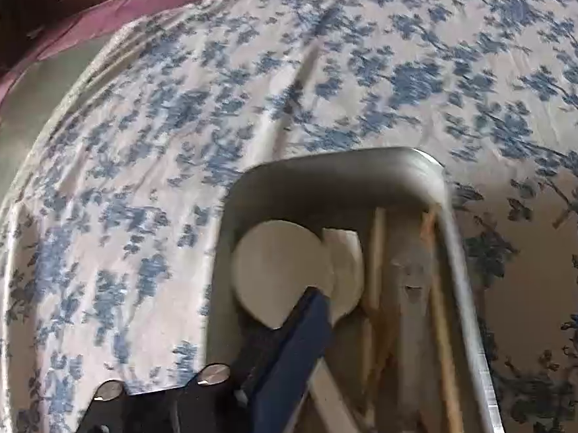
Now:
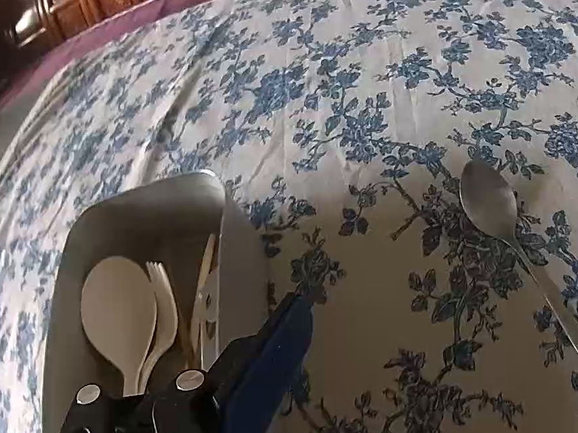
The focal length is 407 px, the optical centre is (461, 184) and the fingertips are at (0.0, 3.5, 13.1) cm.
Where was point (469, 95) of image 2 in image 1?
out of view
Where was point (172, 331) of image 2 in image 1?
[352, 296]
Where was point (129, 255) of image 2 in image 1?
[294, 220]
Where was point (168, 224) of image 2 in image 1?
[344, 193]
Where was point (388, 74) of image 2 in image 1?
[521, 86]
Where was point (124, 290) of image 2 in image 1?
[285, 254]
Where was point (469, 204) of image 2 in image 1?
out of view
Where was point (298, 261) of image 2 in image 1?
[474, 239]
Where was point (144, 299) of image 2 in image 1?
[313, 264]
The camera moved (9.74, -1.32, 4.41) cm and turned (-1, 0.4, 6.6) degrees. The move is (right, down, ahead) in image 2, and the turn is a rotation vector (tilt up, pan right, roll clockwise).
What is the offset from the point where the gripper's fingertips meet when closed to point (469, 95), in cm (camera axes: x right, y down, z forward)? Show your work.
Same point in image 1: out of view, so can't triangulate
Depth by eye ≈ 28.9 cm
Right of the camera = (x - centre x) * depth / focal length = (469 - 461) * 28.9 / 407 = 0.6 cm
Down from the camera = (y - centre y) * depth / focal length = (95 - 184) * 28.9 / 407 = -6.3 cm
From the fingertips = (right, down, depth) - fingertips = (0.6, -6.3, 28.9) - (0.0, 3.5, 13.1) = (0.6, -9.8, 15.8) cm
Would the fingertips close on that exact spot? no
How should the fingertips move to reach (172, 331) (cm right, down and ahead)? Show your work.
Same point in image 1: (352, 296)
Lens distortion: too large to triangulate
Depth by eye ≈ 15.9 cm
Right of the camera ≈ -14.8 cm
Down from the camera ≈ 7.5 cm
From the fingertips = (right, down, depth) - fingertips = (-14.8, 7.5, 15.9) - (0.0, 3.5, 13.1) = (-14.8, 4.0, 2.8) cm
Would the fingertips close on that exact spot? no
